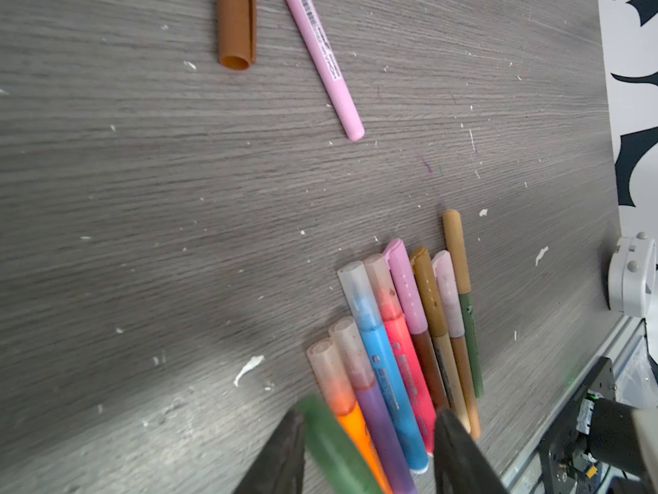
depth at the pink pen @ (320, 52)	7 inches
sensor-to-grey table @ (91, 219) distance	5 inches
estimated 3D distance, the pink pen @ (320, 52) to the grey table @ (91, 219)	5 inches
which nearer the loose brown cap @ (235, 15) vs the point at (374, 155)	the loose brown cap @ (235, 15)
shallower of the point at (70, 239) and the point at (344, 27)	the point at (70, 239)
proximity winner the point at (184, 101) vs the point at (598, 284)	the point at (184, 101)
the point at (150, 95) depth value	6 inches
